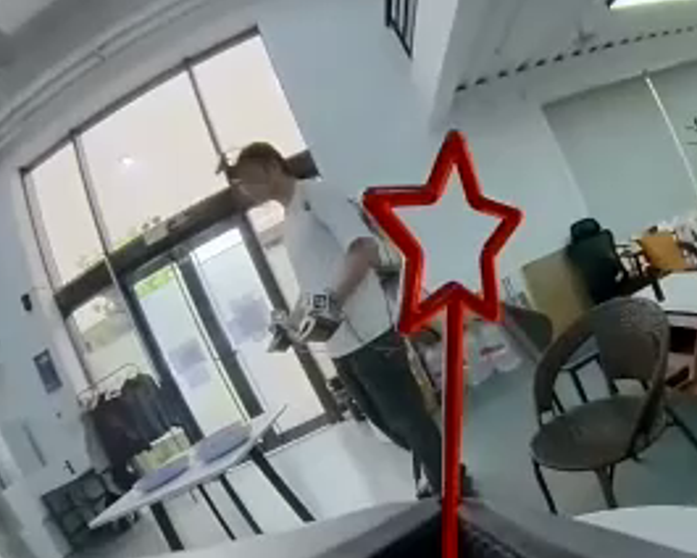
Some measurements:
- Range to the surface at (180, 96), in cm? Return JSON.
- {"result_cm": 465.5}
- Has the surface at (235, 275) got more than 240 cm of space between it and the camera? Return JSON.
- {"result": true}
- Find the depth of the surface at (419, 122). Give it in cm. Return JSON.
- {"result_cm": 396.9}
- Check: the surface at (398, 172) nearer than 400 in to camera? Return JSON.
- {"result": true}
